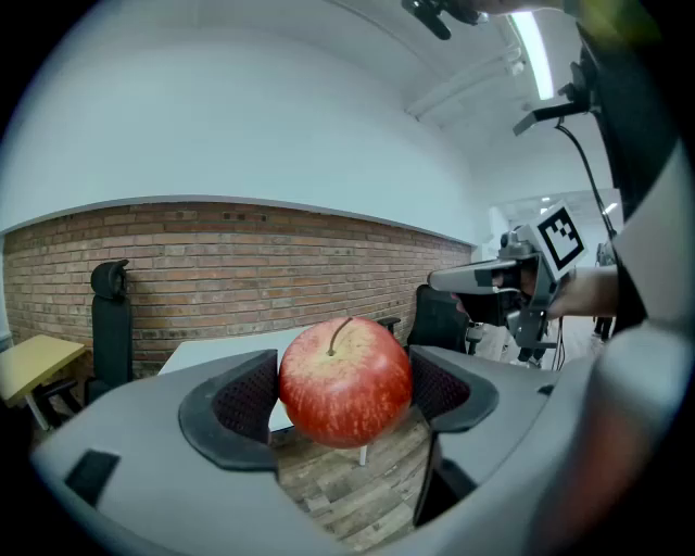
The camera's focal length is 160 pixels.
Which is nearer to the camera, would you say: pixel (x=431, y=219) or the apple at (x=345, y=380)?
For pixel (x=431, y=219) versus the apple at (x=345, y=380), closer to the camera is the apple at (x=345, y=380).

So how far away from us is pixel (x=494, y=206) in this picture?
Pixel (x=494, y=206) is at a depth of 2.116 m.

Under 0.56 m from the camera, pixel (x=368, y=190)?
No.

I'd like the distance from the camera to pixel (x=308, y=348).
In camera coordinates, pixel (x=308, y=348) has a depth of 0.078 m.

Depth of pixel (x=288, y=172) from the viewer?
The range from the camera to pixel (x=288, y=172) is 0.691 m.

